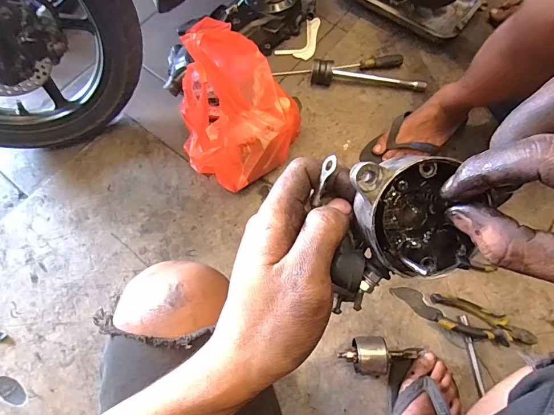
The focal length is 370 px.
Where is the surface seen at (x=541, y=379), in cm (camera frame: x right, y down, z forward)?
(22.2, 14.4, 30.7)

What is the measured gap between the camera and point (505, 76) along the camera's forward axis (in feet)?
1.542

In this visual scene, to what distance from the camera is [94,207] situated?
2.545 ft

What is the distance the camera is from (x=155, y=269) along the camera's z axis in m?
0.316

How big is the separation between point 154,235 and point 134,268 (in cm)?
7.6

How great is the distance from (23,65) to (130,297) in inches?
21.19

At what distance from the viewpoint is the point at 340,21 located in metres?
0.966

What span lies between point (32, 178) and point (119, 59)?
337 millimetres

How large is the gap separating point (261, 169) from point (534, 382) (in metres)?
0.546

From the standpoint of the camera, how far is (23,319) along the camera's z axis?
69.5cm

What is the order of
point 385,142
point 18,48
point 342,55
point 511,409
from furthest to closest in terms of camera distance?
point 342,55, point 385,142, point 18,48, point 511,409

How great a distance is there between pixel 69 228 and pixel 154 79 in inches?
16.06

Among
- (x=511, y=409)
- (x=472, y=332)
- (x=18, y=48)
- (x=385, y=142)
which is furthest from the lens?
(x=385, y=142)

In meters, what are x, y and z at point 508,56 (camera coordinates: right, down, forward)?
(0.285, -0.186, 0.450)

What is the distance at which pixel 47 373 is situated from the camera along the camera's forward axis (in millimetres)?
671

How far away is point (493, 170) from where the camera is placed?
152mm

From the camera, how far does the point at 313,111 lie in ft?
2.808

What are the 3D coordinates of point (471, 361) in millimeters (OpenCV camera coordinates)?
(346, 275, 651)

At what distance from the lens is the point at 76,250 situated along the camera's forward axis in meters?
0.741

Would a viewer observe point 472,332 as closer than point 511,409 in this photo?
No

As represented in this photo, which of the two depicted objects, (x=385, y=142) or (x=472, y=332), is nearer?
(x=472, y=332)

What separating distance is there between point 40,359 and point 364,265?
732 millimetres
